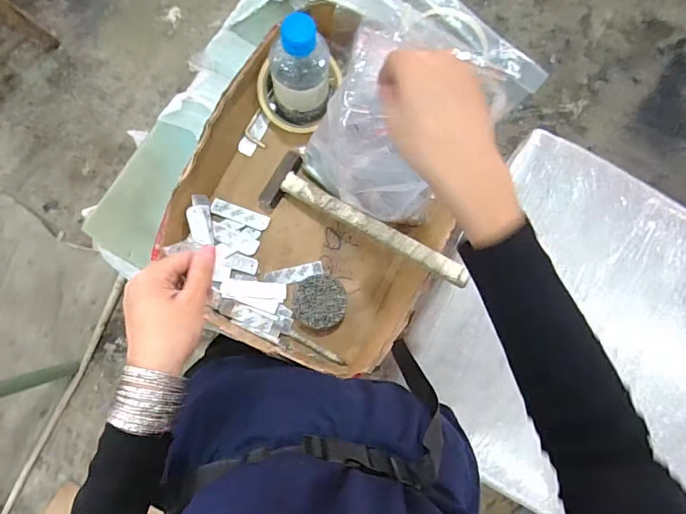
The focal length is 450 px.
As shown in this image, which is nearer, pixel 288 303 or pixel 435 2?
pixel 435 2

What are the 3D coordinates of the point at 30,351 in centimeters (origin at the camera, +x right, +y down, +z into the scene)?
(-87.3, 26.2, 126.8)

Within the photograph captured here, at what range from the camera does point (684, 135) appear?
59.02 inches

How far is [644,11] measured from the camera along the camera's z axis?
1479 mm

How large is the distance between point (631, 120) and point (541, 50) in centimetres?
35.9

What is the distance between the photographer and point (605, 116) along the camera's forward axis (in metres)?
1.431

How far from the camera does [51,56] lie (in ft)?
4.390

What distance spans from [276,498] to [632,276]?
664mm

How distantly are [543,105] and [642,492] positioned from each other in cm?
139.2

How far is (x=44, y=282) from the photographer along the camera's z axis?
1.255 meters

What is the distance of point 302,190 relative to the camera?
0.483 metres

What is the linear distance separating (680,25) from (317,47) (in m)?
1.633

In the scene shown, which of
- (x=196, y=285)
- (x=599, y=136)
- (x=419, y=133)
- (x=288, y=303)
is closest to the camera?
(x=419, y=133)

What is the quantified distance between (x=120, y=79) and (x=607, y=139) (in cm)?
148.8

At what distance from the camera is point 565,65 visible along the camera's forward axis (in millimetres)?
1466

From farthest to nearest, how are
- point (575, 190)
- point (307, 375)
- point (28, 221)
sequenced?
point (28, 221) → point (575, 190) → point (307, 375)

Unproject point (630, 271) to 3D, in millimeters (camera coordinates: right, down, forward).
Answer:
(436, 22, 689)

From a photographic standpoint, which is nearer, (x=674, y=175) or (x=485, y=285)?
(x=485, y=285)

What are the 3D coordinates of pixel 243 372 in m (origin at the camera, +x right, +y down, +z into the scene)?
(-0.096, 0.112, 0.440)

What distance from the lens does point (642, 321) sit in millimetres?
689

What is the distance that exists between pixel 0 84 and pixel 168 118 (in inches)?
46.32

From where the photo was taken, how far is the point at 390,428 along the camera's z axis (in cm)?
37.1

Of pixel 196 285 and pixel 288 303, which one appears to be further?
pixel 288 303
